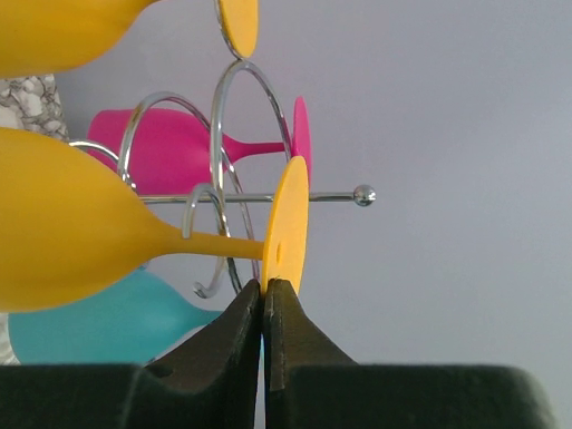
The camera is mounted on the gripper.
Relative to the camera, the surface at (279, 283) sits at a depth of 134 mm.
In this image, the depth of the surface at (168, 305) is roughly 292 mm.
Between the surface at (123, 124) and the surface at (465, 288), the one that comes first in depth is the surface at (123, 124).
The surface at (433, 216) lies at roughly 513 mm from the camera.
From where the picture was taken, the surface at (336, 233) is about 535 mm away.
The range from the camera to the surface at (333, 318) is 575 mm.
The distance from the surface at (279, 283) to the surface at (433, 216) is 418 mm.
